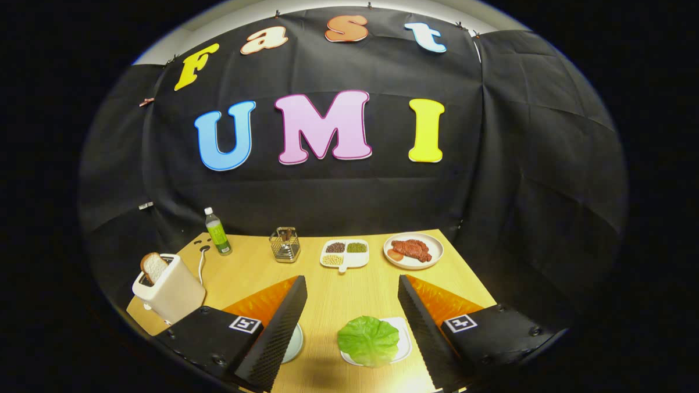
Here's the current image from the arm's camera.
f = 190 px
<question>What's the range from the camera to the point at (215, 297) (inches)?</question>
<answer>Approximately 15.3 inches</answer>
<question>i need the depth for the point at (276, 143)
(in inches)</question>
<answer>Approximately 27.3 inches</answer>
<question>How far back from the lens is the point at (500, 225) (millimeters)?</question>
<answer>Approximately 675 millimeters</answer>
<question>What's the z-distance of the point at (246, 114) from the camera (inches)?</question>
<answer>Approximately 25.3 inches</answer>
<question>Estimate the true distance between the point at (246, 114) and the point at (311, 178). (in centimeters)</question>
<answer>Approximately 43.4 centimeters</answer>
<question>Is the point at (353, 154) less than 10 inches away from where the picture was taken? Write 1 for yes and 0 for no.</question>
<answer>0</answer>
